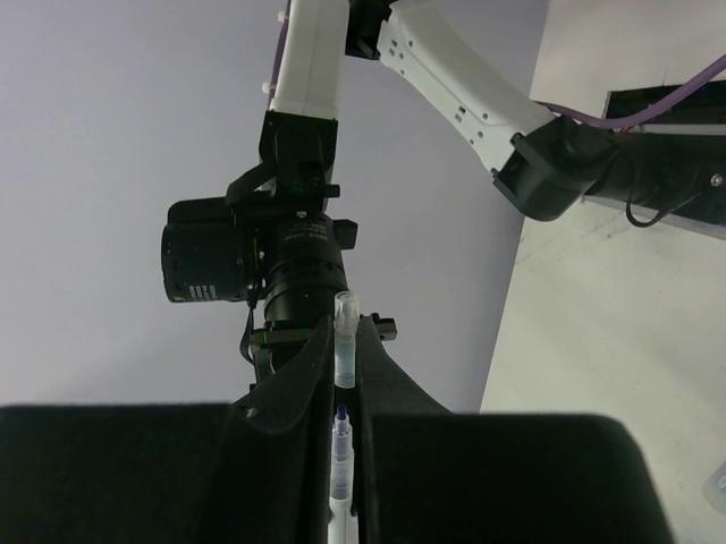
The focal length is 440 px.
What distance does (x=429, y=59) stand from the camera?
41.1 centimetres

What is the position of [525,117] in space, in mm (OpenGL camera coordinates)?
(137, 139, -386)

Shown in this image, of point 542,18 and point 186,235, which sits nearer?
point 186,235

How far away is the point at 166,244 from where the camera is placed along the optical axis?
0.285 metres

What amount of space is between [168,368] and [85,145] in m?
0.369

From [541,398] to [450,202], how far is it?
12.91 inches

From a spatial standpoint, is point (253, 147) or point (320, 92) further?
point (253, 147)

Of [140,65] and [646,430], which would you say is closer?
[646,430]

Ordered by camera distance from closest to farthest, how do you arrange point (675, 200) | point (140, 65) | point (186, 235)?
point (186, 235), point (675, 200), point (140, 65)

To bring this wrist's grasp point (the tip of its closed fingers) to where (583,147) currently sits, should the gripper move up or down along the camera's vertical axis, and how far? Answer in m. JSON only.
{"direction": "up", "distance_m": 0.130}

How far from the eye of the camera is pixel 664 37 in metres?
0.429

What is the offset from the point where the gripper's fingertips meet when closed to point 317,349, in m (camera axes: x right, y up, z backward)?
(-0.005, 0.005, 0.034)

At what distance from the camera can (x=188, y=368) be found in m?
0.748

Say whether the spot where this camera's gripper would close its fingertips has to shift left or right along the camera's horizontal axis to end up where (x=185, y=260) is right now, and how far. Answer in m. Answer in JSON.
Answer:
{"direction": "left", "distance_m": 0.110}

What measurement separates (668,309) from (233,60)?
2.001 ft

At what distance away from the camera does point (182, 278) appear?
0.284 meters

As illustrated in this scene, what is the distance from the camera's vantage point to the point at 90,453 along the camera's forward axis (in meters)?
0.033

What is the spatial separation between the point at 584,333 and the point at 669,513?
7.82 inches

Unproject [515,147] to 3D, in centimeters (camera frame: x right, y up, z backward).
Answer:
(12.7, 11.2, -38.5)

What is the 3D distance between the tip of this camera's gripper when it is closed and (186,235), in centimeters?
18.7

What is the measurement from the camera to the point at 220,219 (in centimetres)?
30.4

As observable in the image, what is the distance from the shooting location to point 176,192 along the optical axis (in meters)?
0.656

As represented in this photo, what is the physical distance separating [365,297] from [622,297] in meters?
0.400

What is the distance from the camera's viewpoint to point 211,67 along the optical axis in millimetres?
611

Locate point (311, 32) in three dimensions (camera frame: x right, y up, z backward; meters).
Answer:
(-0.052, 0.214, -0.386)

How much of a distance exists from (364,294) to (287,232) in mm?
460

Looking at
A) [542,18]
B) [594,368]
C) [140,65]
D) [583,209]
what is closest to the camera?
[594,368]
